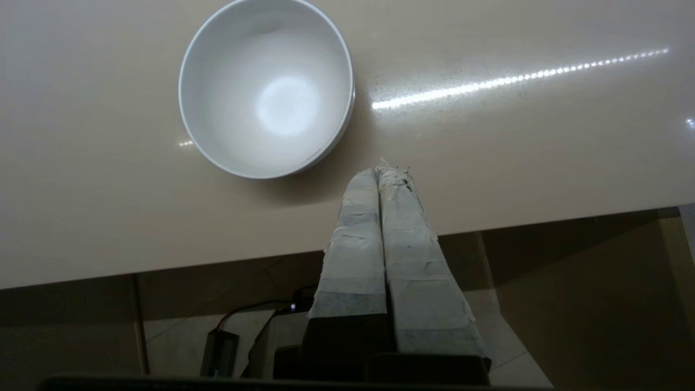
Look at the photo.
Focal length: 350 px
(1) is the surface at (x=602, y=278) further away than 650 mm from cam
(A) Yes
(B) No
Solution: B
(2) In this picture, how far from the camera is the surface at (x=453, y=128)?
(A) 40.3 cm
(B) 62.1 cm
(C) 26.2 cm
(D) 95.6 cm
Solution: C
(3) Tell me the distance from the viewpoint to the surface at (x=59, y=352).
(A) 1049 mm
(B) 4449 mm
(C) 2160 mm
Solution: A
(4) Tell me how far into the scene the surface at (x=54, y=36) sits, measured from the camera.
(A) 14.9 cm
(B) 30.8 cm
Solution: B
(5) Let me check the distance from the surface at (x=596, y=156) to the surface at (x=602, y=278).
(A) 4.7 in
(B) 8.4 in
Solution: B
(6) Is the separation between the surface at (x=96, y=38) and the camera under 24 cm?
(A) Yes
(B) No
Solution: B
